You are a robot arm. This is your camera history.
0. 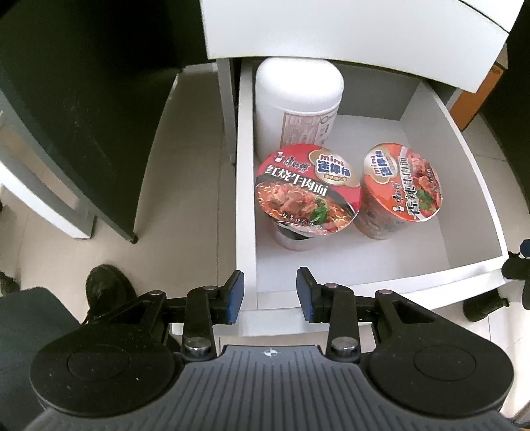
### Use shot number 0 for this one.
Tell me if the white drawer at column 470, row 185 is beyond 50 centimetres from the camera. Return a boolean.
False

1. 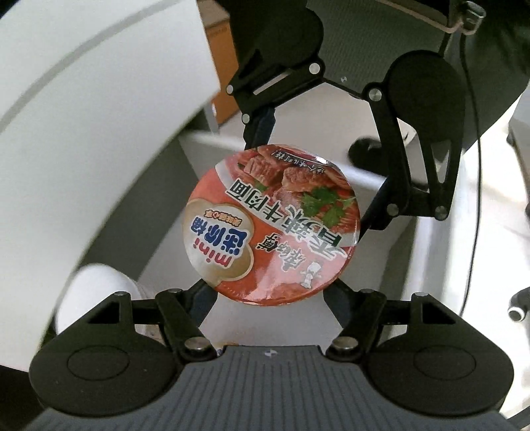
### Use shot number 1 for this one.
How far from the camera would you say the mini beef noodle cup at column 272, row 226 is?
13.4 centimetres

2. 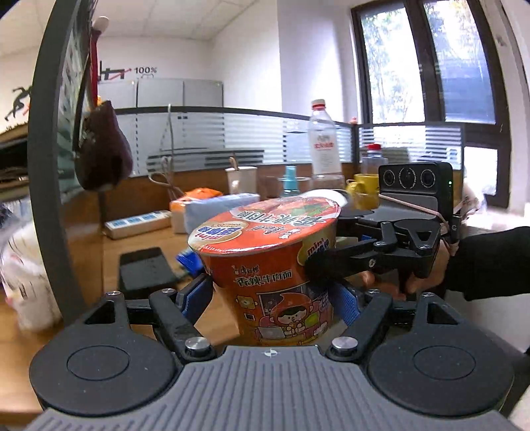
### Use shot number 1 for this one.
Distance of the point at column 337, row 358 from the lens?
5.5 centimetres

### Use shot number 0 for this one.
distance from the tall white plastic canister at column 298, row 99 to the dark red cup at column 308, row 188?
9.4 centimetres

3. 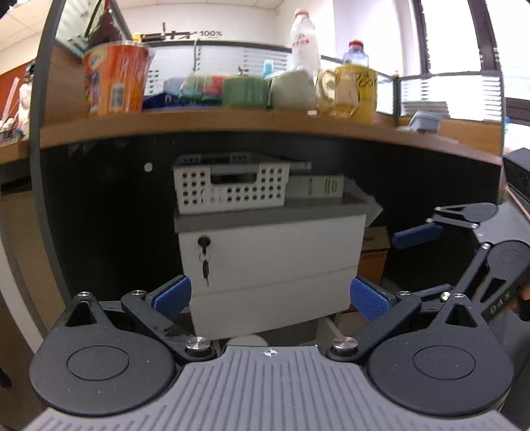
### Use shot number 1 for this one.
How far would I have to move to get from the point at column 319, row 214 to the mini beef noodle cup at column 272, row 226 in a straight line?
2.7 centimetres

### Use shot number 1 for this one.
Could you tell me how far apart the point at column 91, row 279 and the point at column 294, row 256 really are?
17.8 centimetres

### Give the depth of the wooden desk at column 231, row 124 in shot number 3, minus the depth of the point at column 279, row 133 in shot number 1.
-39.5 centimetres

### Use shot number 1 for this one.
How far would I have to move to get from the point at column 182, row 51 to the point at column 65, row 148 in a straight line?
15.4 centimetres

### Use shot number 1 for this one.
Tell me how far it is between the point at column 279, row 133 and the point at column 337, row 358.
69.1 centimetres

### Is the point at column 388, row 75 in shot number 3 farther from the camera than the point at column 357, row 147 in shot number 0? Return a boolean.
True

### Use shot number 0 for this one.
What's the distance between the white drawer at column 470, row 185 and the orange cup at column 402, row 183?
12.4 centimetres

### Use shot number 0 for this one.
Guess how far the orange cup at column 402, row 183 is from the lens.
25.3 centimetres

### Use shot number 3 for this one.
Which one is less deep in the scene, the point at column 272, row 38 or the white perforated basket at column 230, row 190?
The white perforated basket at column 230, row 190

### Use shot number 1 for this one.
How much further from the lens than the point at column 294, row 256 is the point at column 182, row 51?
7.8 centimetres

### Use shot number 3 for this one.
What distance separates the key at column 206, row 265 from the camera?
40.9 centimetres

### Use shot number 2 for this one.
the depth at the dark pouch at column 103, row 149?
22.2 centimetres

